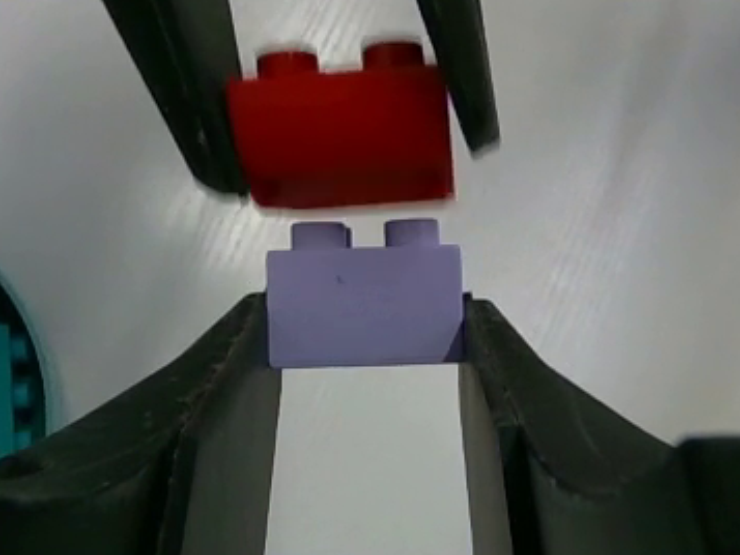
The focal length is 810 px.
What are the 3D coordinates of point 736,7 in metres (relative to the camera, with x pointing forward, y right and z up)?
(0.457, 0.216, 0.159)

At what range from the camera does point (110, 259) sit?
347mm

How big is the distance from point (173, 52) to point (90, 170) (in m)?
0.263

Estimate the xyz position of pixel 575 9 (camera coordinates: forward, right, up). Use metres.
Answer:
(0.428, 0.112, 0.146)

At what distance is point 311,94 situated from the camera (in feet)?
0.376

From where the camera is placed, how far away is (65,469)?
77 millimetres

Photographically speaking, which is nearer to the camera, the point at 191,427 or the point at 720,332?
the point at 191,427

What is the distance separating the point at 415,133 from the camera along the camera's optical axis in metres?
0.115

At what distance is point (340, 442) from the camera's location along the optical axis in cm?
35.8

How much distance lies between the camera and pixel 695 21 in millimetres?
447

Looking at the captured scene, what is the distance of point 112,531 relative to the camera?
67 mm

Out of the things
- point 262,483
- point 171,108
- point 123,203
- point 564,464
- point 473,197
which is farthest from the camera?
point 473,197

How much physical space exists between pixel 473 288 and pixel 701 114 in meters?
0.173

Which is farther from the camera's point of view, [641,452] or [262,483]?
[262,483]

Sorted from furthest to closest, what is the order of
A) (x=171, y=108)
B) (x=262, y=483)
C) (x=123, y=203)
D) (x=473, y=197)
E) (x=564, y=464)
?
(x=473, y=197)
(x=123, y=203)
(x=262, y=483)
(x=171, y=108)
(x=564, y=464)

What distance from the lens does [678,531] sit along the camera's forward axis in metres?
0.042

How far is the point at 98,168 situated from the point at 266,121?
25.8 cm

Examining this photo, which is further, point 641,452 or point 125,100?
point 125,100

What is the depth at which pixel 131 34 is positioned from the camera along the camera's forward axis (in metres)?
0.105

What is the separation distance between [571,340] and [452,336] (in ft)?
0.904

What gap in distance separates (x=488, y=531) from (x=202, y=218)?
273 mm

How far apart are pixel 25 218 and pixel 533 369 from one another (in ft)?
0.946

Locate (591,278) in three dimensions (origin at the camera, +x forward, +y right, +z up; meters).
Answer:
(0.401, 0.111, 0.000)
